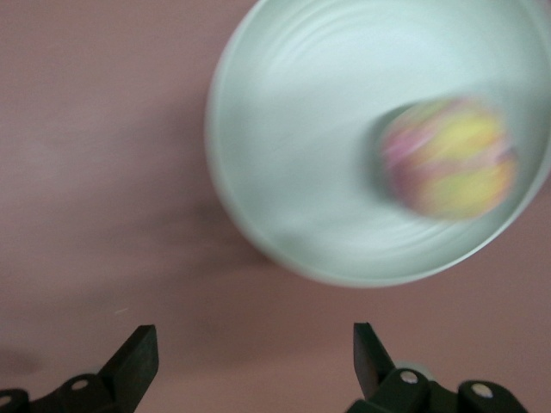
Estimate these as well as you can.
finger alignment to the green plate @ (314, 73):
right 3.8 cm / up 14.5 cm
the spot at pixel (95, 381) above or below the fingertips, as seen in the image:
below
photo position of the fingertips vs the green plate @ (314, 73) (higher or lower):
lower
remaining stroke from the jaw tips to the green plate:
8.7 cm
